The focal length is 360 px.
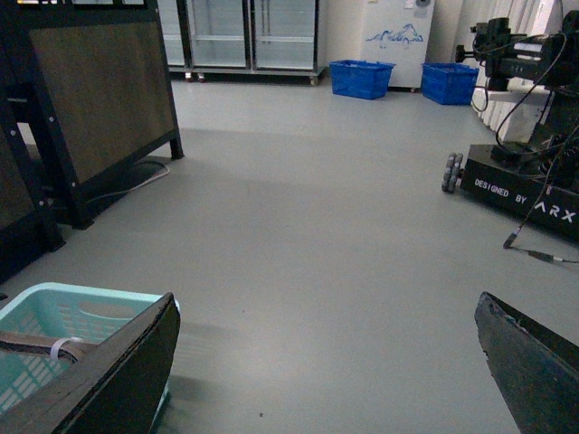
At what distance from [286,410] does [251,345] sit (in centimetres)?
16.5

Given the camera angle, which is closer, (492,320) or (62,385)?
(62,385)

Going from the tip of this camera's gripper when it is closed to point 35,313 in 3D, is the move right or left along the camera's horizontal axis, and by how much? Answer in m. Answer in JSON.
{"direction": "left", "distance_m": 0.429}

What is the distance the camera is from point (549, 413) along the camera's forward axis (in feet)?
0.245

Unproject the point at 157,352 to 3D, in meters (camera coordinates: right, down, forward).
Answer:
(-0.032, 0.032, 0.087)

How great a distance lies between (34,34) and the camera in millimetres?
923

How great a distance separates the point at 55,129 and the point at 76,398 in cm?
115.3

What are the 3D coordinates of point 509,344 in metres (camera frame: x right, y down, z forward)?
(0.052, 0.029, 0.084)

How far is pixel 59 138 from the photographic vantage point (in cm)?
100.6

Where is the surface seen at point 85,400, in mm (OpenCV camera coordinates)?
(-38, 34, 67)

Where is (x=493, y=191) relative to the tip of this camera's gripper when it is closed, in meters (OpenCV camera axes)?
(0.668, -0.123, 1.089)

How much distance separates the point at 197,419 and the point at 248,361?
0.471ft

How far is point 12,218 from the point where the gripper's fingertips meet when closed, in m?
1.098

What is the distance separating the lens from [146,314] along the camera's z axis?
8.2 centimetres

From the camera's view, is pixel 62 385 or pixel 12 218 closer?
pixel 62 385

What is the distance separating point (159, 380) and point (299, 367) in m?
0.681

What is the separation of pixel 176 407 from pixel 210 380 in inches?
2.95

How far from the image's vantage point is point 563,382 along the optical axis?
0.071 metres

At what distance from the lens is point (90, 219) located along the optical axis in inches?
46.96

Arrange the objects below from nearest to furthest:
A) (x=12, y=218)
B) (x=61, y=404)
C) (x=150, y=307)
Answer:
(x=61, y=404)
(x=150, y=307)
(x=12, y=218)

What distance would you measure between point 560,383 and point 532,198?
4.029ft

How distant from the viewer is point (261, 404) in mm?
653

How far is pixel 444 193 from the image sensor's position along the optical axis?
1388 millimetres

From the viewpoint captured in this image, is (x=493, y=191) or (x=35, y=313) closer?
(x=35, y=313)

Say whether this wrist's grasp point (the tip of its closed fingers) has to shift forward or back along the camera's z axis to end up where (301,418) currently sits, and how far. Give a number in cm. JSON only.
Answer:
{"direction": "forward", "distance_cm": 53.1}

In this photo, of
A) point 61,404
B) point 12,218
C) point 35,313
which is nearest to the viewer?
point 61,404

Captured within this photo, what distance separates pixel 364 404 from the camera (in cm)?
65.4
